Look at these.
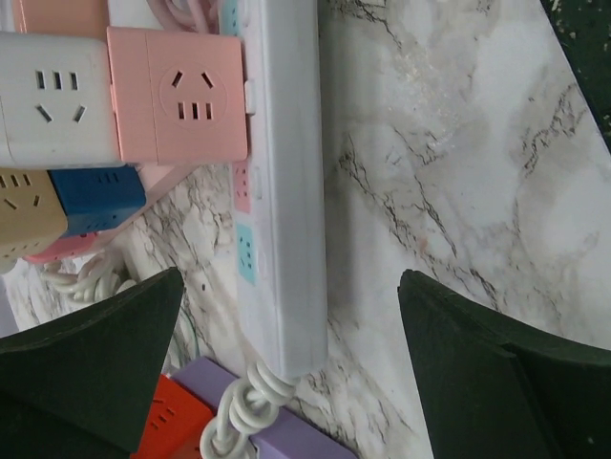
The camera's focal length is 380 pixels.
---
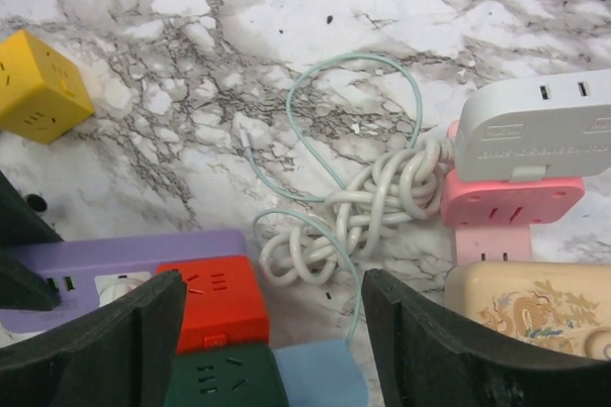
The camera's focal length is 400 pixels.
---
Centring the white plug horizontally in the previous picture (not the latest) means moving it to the right.
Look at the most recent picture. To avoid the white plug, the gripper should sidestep left.
